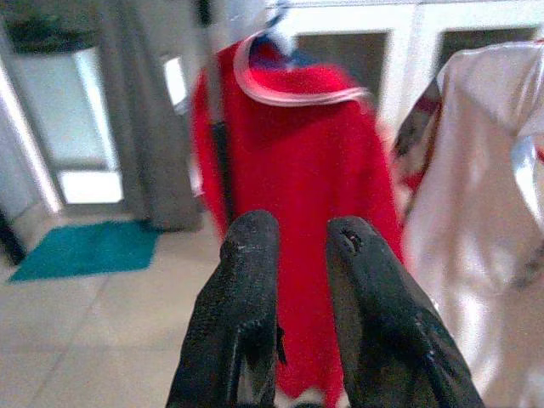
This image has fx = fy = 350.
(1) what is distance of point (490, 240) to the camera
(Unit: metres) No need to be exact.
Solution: About 0.54 m
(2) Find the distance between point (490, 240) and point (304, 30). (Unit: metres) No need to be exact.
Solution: About 0.61 m
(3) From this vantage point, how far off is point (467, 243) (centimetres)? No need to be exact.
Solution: About 56 cm
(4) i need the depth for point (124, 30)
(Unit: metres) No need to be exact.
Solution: About 1.01 m
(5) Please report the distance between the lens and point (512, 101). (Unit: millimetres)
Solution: About 468 mm
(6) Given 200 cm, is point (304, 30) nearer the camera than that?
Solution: Yes
